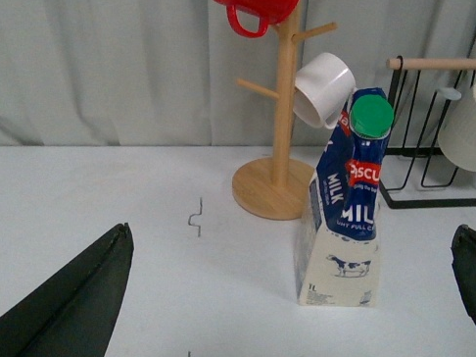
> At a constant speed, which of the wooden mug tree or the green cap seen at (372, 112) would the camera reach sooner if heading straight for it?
The green cap
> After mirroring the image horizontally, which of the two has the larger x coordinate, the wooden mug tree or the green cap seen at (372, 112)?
The wooden mug tree
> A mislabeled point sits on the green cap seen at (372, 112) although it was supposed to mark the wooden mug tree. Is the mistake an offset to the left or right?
Right
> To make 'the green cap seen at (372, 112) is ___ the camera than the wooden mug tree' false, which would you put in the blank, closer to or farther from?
Farther from
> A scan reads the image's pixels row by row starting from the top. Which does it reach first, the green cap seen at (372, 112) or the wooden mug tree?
The green cap
